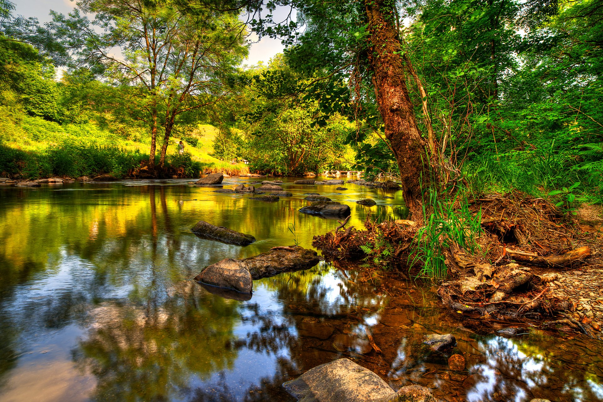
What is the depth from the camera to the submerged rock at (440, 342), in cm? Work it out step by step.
Edges: (423, 343), (456, 343)
True size across the view: about 24.9 cm
Apparent size = 456 - 423 = 33 px
Focal length: about 290 px
Depth = focal length * true size / apparent size = 290 * 24.9 / 33 = 218.8 cm
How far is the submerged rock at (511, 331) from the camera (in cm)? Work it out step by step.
Edges: (496, 330), (529, 332)
True size across the view: about 27.1 cm
Apparent size = sqrt((529 - 496)^2 + (332 - 330)^2) = 33 px
Depth = focal length * true size / apparent size = 290 * 27.1 / 33 = 238.2 cm
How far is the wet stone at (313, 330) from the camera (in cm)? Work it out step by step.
Edges: (297, 326), (332, 332)
True size across the view: about 30.5 cm
Apparent size = sqrt((332 - 297)^2 + (332 - 326)^2) = 36 px
Depth = focal length * true size / apparent size = 290 * 30.5 / 36 = 245.7 cm
